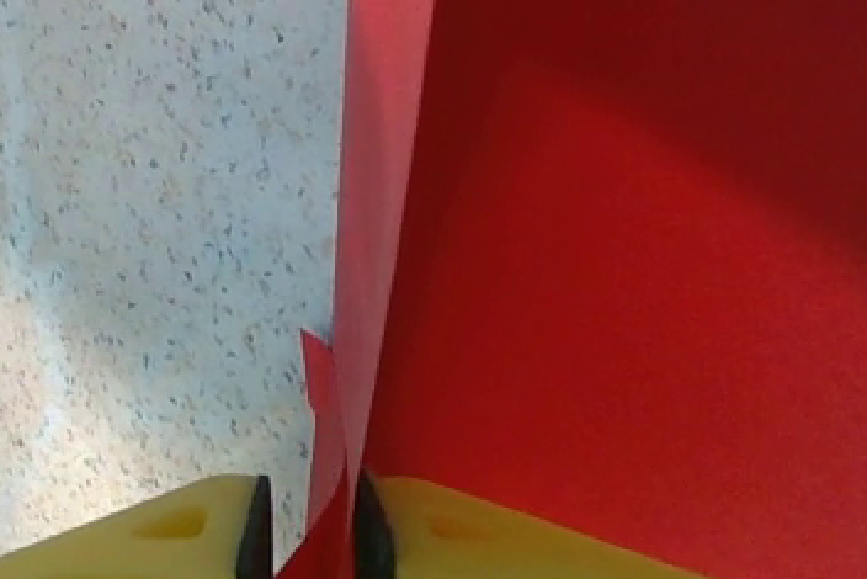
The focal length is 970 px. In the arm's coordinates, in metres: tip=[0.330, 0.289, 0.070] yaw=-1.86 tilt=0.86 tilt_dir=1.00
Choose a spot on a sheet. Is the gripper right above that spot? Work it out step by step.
Sheet: pixel (690, 178)
Going straight down, the gripper lands at: (565, 383)
Gap right in the image: about 0.012 m
Gap up in the image: about 0.027 m
Image right, in the arm's axes = (cos(yaw), sin(yaw)) = (cos(-1.86), sin(-1.86)) = (-0.285, -0.958)
Image up, in the arm's axes = (-sin(yaw), cos(yaw)) = (0.958, -0.285)
Move = gap right * image right + gap up * image up = 0.012 * (-0.285, -0.958) + 0.027 * (0.958, -0.285) = (0.022, -0.019) m
Goal = tip + move = (0.330, 0.289) + (0.022, -0.019) = (0.352, 0.270) m
Length of the move = sqrt(0.022^2 + (-0.019)^2) = 0.029 m
Lined up (within 0.02 m)? 0.029 >= 0.02, so no
